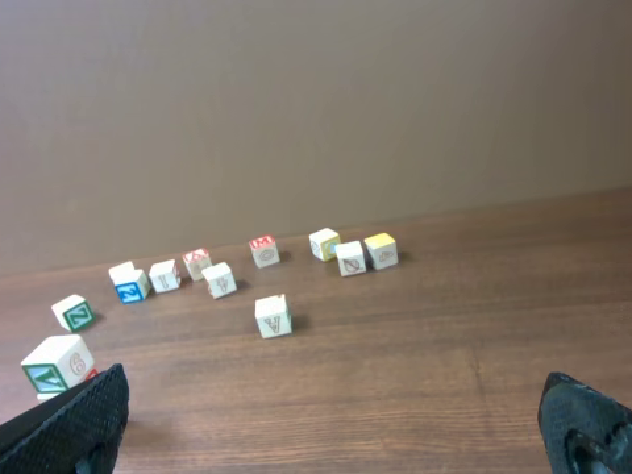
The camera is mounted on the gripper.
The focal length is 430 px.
In the gripper's forward direction, the gap from the tips to the pale wooden cube located at (58, 362) measures 7 inches.
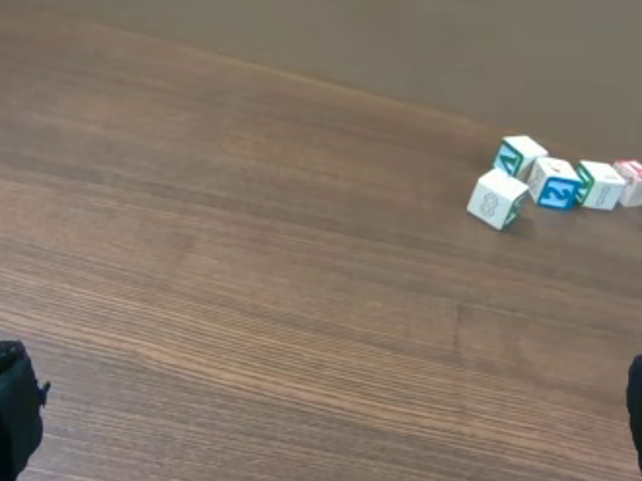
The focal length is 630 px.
In the gripper's forward direction, the gap from the tips to the pale wooden cube located at (500, 191) measures 13 inches.
